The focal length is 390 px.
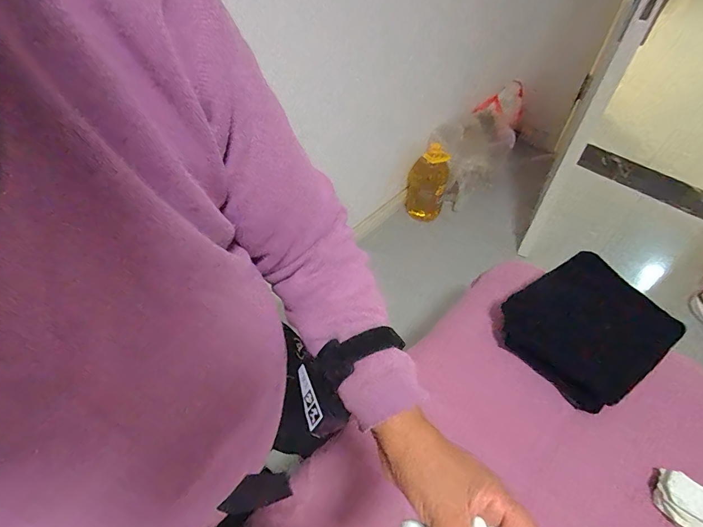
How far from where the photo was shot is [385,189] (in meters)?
1.86

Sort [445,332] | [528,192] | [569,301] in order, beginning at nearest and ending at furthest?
[569,301] < [445,332] < [528,192]

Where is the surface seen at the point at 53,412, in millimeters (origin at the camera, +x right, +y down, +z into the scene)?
(-124, 62, 162)

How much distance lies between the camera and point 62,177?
0.15 meters

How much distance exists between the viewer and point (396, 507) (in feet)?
2.04

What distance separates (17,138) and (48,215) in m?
0.03

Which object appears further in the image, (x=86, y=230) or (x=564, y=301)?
(x=564, y=301)

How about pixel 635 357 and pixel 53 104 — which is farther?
pixel 635 357

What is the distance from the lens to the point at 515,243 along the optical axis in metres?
1.69

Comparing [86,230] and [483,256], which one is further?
[483,256]

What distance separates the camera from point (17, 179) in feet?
0.45

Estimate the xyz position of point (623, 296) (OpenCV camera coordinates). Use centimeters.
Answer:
(54.8, 6.7, 76.8)

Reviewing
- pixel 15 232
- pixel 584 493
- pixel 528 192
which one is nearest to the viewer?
pixel 15 232

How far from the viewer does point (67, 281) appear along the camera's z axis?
156 mm

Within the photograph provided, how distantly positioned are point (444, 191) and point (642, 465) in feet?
4.11

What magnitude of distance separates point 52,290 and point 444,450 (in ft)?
0.85

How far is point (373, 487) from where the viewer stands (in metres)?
0.64

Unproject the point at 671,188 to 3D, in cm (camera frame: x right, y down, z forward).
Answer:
(146.1, -34.2, 175.9)

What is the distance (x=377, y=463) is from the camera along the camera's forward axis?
65.5 cm

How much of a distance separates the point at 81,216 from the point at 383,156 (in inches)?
67.76

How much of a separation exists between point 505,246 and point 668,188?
0.83 meters

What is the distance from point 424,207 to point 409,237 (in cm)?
17.0

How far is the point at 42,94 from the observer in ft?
0.47
